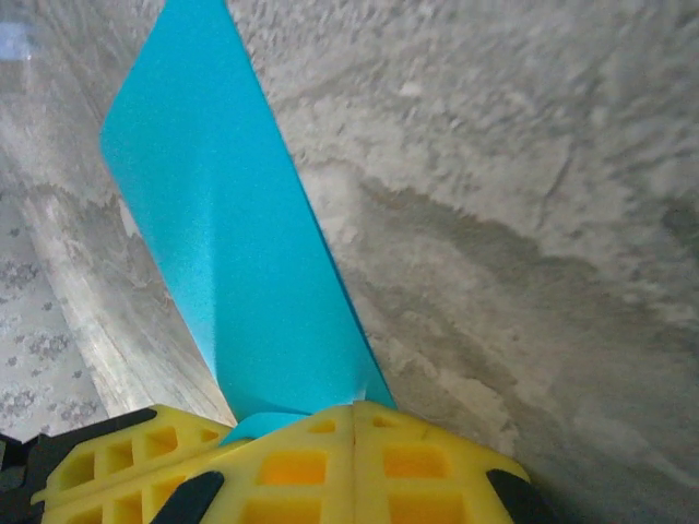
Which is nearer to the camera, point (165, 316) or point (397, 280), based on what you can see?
point (397, 280)

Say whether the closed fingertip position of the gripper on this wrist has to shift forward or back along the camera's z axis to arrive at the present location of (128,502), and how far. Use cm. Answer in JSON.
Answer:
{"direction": "forward", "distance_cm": 3.4}

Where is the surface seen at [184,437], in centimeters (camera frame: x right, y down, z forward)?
(-5.7, 5.9, 14.4)

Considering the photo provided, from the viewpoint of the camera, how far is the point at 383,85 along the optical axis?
5.9cm

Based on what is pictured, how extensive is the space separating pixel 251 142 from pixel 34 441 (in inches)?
6.65

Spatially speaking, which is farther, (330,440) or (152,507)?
(152,507)

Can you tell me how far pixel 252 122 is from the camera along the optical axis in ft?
0.28

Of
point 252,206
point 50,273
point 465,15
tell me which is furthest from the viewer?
point 50,273

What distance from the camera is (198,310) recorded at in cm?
14.9

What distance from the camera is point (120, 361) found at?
1.146 ft

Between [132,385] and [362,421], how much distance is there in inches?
12.91

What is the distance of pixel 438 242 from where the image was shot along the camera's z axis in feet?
0.20

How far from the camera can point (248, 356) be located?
13.0cm

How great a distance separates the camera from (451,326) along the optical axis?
0.07 metres

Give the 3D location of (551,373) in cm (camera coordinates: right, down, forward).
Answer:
(2.6, 1.5, 5.6)

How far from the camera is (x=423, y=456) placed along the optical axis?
0.07m

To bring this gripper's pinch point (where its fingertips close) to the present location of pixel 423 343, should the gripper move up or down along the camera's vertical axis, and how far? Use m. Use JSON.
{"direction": "up", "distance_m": 0.022}

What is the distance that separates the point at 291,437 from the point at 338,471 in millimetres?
14

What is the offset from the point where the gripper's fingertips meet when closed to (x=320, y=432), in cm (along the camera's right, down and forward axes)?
(-0.7, -0.5, -1.7)

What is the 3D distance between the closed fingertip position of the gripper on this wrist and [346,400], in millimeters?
6

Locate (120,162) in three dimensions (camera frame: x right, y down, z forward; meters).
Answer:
(-0.085, -0.037, 0.156)

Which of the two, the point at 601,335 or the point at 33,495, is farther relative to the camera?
the point at 33,495

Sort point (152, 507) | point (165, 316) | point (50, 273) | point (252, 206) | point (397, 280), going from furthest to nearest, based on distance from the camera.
point (50, 273)
point (165, 316)
point (152, 507)
point (252, 206)
point (397, 280)

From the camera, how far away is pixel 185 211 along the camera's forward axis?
0.13m

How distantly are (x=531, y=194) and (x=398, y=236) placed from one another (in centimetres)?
2.3
